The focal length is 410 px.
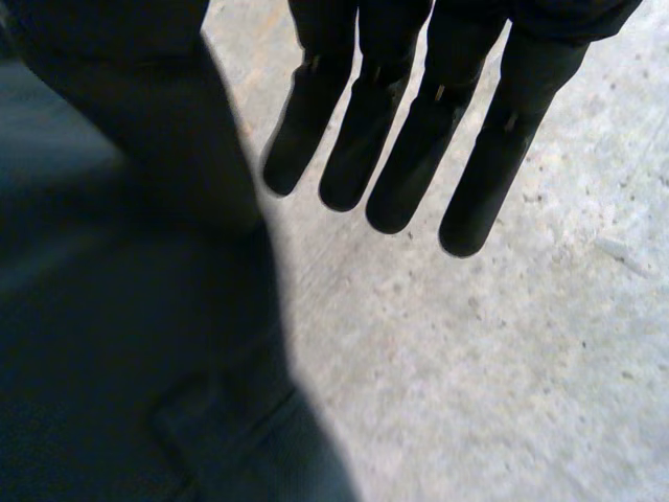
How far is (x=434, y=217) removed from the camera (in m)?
0.602

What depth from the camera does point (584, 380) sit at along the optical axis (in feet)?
1.687

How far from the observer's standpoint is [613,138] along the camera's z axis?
1.835ft

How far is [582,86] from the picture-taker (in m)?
0.581

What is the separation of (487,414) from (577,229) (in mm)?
274

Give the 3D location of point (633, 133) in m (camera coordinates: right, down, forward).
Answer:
(0.412, -0.155, 0.554)

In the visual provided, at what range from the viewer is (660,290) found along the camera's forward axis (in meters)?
0.512

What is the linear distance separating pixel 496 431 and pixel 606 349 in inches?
6.83

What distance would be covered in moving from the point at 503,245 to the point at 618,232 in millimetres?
144

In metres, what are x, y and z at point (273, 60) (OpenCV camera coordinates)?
(-0.102, -0.332, 0.727)

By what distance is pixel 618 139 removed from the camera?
1.828 ft

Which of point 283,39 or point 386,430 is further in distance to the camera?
point 283,39

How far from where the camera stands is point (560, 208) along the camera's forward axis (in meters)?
0.559

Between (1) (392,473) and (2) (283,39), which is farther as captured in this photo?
(2) (283,39)

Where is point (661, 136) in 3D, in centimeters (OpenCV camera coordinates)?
(44.3, -14.9, 54.6)

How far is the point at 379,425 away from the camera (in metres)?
0.562

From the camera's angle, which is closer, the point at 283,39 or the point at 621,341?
the point at 621,341

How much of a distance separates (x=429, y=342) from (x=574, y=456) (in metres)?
0.217

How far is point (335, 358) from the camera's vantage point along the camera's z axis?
59.3 centimetres

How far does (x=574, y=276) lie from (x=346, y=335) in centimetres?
31.6

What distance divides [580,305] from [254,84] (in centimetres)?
61.7
